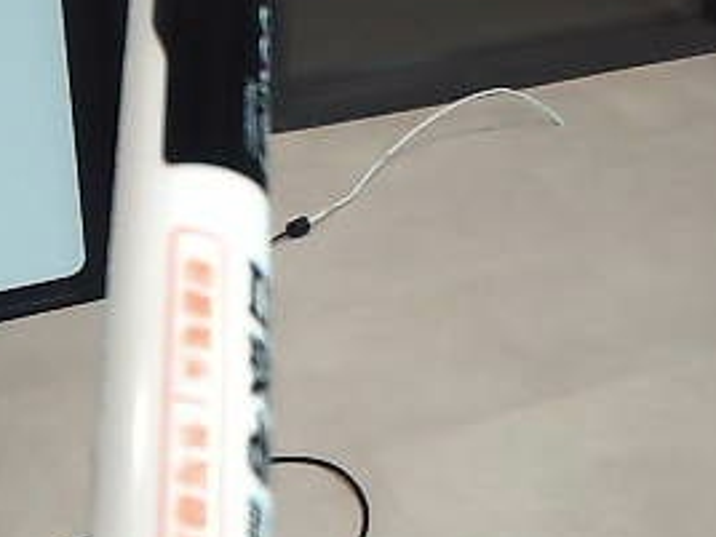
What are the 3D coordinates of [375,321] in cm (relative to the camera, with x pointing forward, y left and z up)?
(180.5, -2.6, -8.0)

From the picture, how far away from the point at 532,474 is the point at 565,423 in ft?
0.384

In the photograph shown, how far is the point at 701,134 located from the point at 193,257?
242.0 cm

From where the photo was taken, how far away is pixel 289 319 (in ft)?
5.923

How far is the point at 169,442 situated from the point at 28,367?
5.406 ft

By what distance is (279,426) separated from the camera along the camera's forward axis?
1.583 m

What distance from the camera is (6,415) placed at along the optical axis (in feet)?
5.209

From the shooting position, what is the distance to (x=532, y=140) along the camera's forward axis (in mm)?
2356

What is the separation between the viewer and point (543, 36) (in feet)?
8.145

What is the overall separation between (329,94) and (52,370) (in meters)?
0.895

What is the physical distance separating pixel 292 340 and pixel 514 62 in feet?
3.260

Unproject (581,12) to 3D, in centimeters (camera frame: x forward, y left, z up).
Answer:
(250.0, -45.3, 52.2)

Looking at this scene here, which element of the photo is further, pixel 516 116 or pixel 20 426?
pixel 516 116

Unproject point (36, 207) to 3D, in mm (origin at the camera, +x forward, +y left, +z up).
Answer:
(546, 146, 28)

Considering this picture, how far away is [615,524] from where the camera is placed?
4.742 ft

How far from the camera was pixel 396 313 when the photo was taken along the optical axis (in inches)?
71.97

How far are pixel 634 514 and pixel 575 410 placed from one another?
0.681 ft

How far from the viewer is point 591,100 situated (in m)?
2.522

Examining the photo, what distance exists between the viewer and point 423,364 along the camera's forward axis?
67.43 inches
